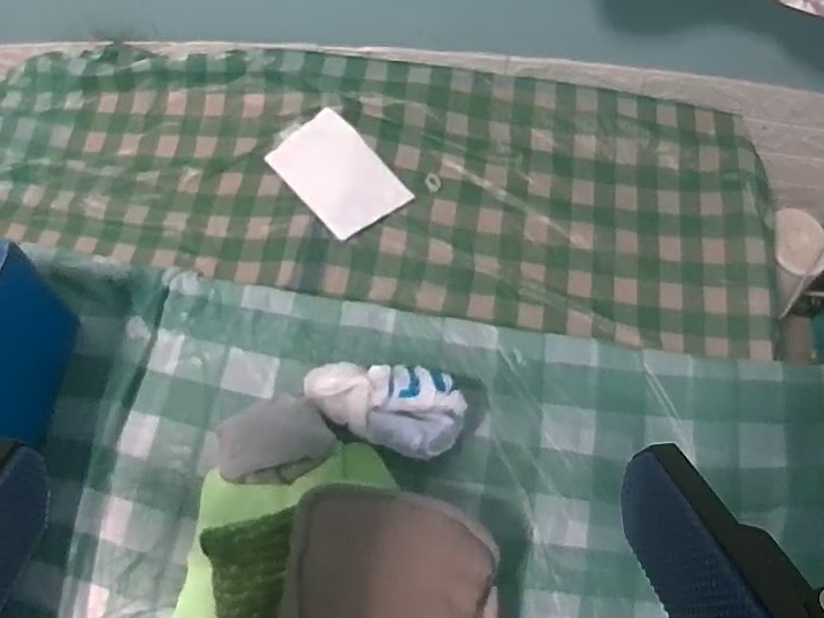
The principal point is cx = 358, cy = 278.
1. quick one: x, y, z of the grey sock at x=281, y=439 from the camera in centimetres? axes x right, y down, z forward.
[-3.0, 10.8, 39.8]
